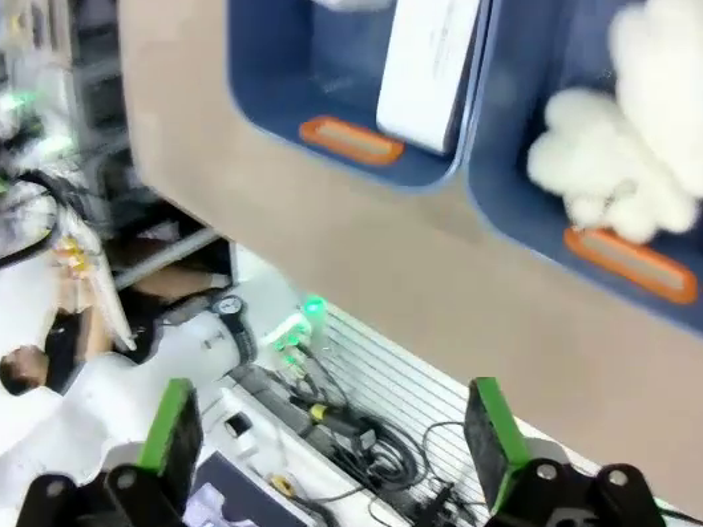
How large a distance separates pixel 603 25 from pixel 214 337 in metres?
0.69

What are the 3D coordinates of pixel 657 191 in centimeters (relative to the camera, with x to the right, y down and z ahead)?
(15.6, -3.7, 21.0)

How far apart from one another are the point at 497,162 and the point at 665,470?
317 mm

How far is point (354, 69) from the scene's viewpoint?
14.43 inches

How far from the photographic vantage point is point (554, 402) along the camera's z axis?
38.9 cm

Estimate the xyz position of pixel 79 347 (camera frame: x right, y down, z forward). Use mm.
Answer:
(-1280, 392, 1987)

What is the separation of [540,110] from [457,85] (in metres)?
0.07

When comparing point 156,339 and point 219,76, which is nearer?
point 219,76

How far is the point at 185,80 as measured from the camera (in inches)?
21.47

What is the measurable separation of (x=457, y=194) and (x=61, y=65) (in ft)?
4.97

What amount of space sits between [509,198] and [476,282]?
14.3cm

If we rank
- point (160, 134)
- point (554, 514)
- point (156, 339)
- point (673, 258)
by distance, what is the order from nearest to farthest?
point (554, 514) → point (673, 258) → point (160, 134) → point (156, 339)

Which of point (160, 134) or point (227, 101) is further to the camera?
point (160, 134)

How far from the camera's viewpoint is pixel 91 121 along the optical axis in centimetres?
157.5

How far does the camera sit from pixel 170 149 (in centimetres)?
64.2

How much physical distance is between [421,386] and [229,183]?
425 mm

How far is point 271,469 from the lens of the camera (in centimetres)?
118.1

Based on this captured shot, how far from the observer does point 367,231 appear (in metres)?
0.46

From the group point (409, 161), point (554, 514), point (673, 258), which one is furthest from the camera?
point (409, 161)

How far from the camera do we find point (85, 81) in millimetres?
1394

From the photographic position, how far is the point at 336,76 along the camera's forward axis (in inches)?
14.88

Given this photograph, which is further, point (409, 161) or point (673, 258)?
point (409, 161)

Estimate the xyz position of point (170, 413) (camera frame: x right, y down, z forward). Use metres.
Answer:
(-0.048, 0.039, 0.116)
